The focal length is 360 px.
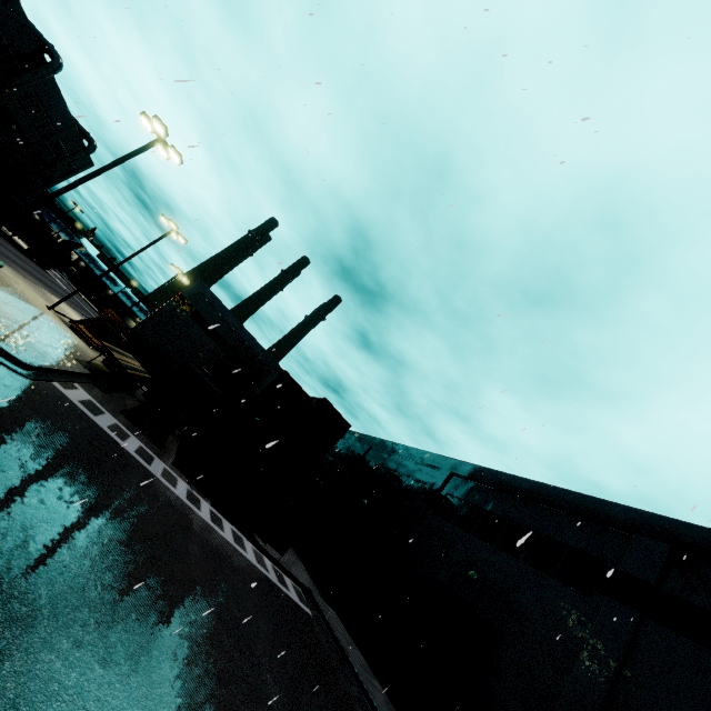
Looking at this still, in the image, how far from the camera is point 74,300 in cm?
5259

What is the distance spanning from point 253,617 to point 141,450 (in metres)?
8.56

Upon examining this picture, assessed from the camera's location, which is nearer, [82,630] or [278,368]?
[82,630]

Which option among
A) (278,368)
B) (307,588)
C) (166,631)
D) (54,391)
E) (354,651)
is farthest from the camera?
(278,368)

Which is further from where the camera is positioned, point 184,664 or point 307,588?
point 307,588

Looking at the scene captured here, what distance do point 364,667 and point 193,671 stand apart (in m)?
11.8

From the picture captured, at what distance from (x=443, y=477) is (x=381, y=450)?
893 centimetres

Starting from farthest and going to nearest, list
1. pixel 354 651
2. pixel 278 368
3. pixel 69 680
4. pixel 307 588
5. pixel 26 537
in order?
pixel 278 368 > pixel 307 588 > pixel 354 651 > pixel 26 537 > pixel 69 680

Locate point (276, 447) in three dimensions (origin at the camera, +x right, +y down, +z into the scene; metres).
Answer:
(-4.35, 5.02, 19.45)

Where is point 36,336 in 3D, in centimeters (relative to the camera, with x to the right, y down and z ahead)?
(-1356, -83, 1509)

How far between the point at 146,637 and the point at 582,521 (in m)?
15.4

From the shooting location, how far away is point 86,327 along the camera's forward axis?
86.6 ft

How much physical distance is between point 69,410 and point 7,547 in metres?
8.21

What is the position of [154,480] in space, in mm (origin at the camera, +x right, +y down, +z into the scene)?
(-7456, 4647, 13219)

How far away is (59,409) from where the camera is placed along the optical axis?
36.7 ft

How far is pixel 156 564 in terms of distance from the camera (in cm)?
814

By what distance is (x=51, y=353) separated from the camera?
1471cm

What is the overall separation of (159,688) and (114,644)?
917 millimetres

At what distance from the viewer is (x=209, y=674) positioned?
645 cm

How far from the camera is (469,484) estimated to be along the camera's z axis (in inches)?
797

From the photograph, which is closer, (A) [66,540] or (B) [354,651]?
(A) [66,540]

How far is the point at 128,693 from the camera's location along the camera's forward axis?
473cm

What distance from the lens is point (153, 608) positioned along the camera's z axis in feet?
22.1
